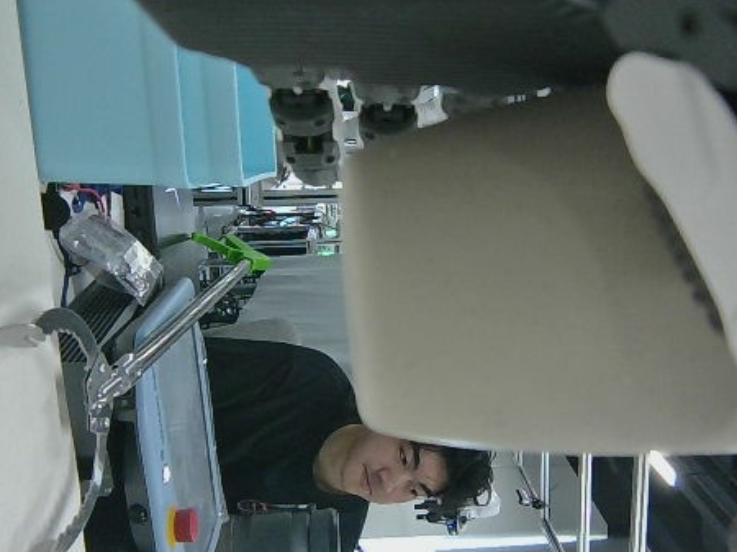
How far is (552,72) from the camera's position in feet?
0.334

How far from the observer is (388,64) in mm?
97

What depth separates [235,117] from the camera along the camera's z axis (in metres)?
0.449

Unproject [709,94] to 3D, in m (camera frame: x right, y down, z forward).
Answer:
(0.033, -0.018, 0.073)

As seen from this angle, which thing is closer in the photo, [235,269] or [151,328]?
[151,328]

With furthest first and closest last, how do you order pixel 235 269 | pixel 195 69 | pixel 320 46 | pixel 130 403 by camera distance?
pixel 235 269, pixel 130 403, pixel 195 69, pixel 320 46

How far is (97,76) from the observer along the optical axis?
441 mm

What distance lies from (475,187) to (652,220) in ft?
0.083

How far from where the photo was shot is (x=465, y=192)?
11.2 cm

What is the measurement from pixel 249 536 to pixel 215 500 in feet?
0.612

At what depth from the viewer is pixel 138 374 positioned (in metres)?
0.538

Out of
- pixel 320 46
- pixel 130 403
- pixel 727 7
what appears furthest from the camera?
pixel 130 403

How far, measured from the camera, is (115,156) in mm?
451

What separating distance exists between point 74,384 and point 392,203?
0.451 meters

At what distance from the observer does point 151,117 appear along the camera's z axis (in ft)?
1.456

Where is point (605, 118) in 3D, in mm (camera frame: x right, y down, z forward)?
(34, -23, 109)

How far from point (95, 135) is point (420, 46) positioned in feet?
1.301

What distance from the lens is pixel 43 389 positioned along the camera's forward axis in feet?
1.462

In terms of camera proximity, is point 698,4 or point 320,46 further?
point 320,46

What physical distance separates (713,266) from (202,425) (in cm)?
77.6

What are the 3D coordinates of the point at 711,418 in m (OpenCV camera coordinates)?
(0.049, 0.020, 0.107)

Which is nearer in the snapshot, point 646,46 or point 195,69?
point 646,46
